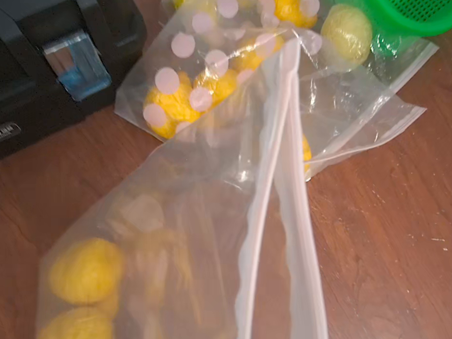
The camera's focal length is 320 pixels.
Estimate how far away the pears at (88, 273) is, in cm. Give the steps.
Real size ≈ 6.3 cm
Edges: (69, 249), (107, 297)
Size in pixels = √((107 − 69)² + (297 − 249)²) = 61 px
Distance = focal length × real size / size in pixels = 320 × 6.3 / 61 = 33.0 cm
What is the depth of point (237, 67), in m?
0.38
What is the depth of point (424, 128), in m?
0.49
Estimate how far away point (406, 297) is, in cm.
43.0
